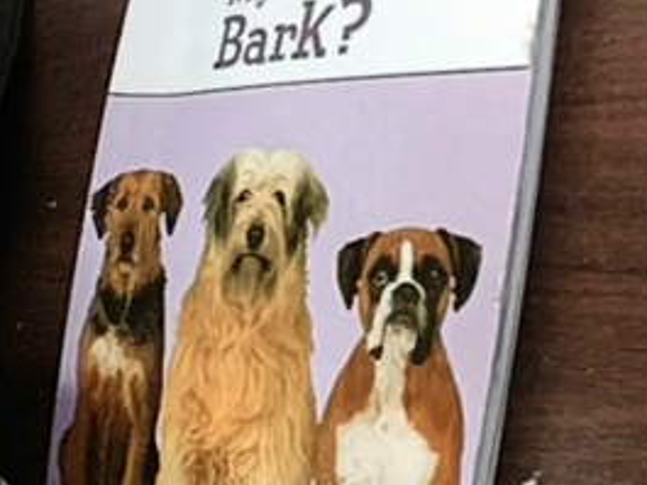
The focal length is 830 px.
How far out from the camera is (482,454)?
0.526 ft

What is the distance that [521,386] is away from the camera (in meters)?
0.170

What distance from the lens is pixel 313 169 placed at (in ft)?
0.658

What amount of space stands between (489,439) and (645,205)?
57mm

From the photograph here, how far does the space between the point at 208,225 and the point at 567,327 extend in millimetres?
102

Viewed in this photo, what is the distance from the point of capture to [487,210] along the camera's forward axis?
16.6 centimetres

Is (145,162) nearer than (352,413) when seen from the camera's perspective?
No

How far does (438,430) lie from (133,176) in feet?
0.435

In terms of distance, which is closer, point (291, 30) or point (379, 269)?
point (379, 269)

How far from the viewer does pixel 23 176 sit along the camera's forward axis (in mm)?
304

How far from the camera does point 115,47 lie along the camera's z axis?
282 millimetres

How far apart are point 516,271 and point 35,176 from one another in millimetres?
201

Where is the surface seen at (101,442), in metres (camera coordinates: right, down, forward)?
(-0.068, 0.061, 0.242)

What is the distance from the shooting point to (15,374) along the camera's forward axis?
0.285m

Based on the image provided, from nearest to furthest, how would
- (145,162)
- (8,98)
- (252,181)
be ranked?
(252,181), (145,162), (8,98)

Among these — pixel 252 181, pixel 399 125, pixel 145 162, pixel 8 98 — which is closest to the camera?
pixel 399 125

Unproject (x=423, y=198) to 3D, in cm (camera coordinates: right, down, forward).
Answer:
(2.1, -0.9, 17.7)

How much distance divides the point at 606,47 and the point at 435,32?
0.127ft

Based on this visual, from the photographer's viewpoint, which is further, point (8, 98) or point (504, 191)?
point (8, 98)

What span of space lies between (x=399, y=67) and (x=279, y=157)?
40 mm

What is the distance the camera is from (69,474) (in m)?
0.249

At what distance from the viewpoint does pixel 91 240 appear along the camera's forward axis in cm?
25.7

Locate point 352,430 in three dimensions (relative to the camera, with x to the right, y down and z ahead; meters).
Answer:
(0.006, 0.041, 0.179)
